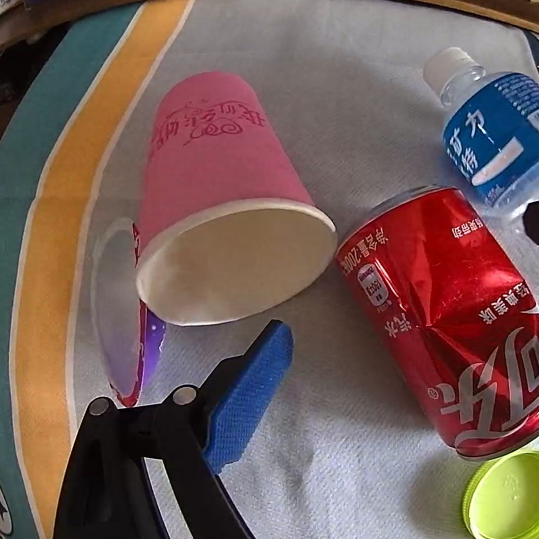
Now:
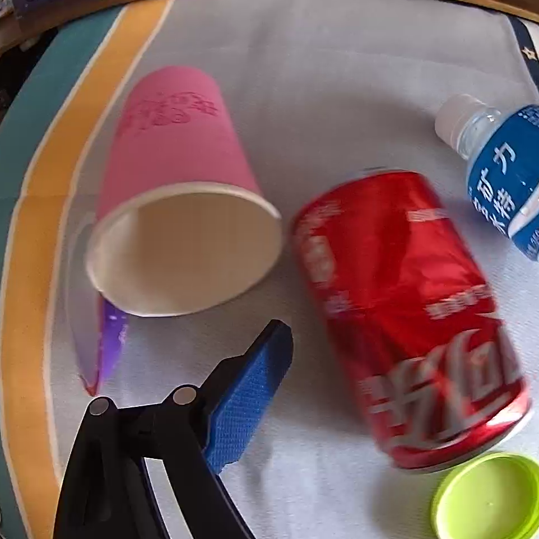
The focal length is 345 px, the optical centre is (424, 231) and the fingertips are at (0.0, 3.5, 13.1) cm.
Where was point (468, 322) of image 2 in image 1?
[515, 321]
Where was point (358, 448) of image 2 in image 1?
[401, 447]
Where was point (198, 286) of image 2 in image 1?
[245, 295]
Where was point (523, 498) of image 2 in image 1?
out of view
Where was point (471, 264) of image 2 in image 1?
[511, 267]
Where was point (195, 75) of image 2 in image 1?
[237, 83]
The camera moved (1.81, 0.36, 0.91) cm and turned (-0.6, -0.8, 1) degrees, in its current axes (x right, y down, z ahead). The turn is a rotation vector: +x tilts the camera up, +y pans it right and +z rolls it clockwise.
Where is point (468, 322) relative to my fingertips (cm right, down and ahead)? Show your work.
In image 1: (515, 321)
Lens distortion: small
With the camera's turn undone = (515, 321) rotated by (0.6, 0.8, -1) degrees = (521, 316)
Disparity in x = 521 - 468 = 53 px
Pixels from centre = 521 - 424 = 97 px
Depth = (focal length * move right - pixels from centre * move ahead) / disparity = (345 * 1.81 - 97 * 0.91) / 53 = (624.45 - 88.27) / 53 = 536.18 / 53 = 10.1 cm
Right of the camera = (x - centre x) * depth / focal length = (468 - 424) * 10.1 / 345 = 1.3 cm
Down from the camera = (y - centre y) * depth / focal length = (322 - 231) * 10.1 / 345 = 2.7 cm
Offset = (right, down, depth) - fingertips = (1.3, 2.7, 10.1) - (0.0, 3.5, 13.1) = (1.3, -0.8, -3.0) cm
Is that point where the fingertips would close? maybe
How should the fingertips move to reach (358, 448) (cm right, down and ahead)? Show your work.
In image 1: (401, 447)
Lens distortion: too large to triangulate
Depth by eye: about 11.6 cm
Right of the camera: about -2.6 cm
Down from the camera: about 8.6 cm
Offset = (right, down, depth) - fingertips = (-2.6, 8.6, 11.6) - (0.0, 3.5, 13.1) = (-2.6, 5.1, -1.5) cm
Is that point where the fingertips would close? no
